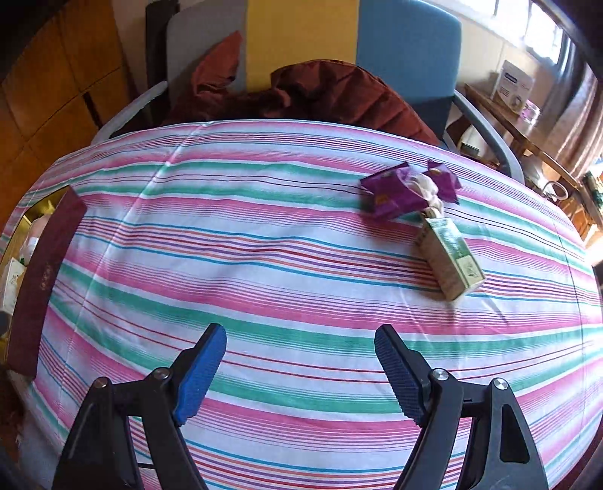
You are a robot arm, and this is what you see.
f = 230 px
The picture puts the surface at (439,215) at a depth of 19.5 cm.
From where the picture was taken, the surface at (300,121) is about 31.0 cm away.
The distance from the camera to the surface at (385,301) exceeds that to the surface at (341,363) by 2.4 cm.
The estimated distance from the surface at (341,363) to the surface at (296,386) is 3.6 cm.
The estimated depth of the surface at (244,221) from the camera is 21.3 cm.
